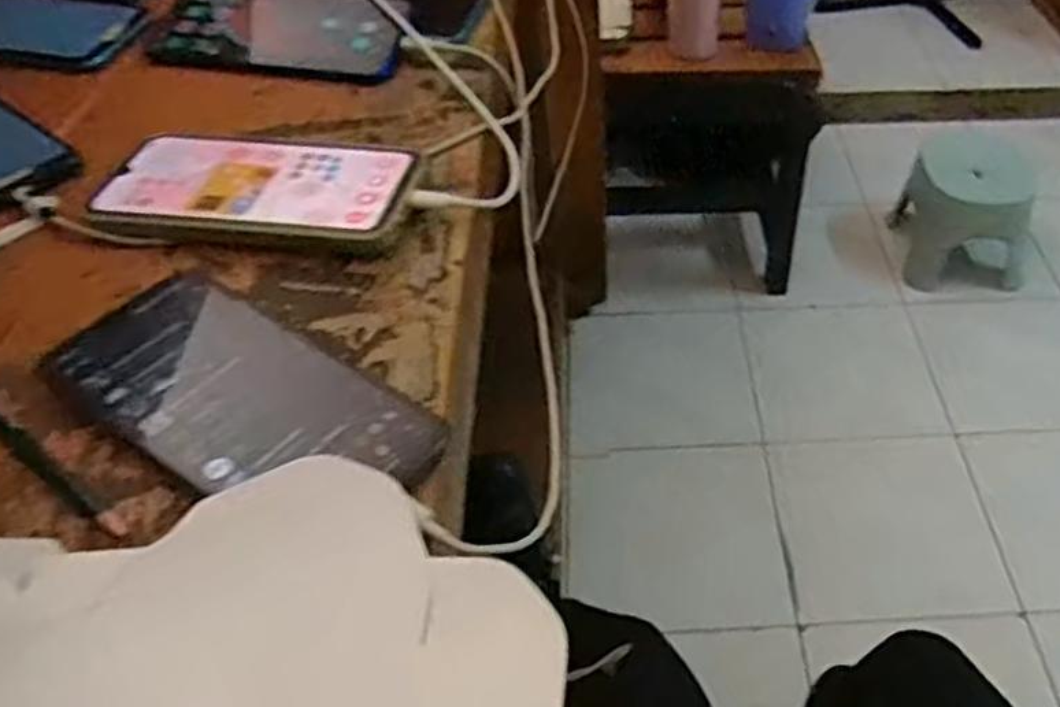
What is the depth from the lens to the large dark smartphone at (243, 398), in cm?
37.1
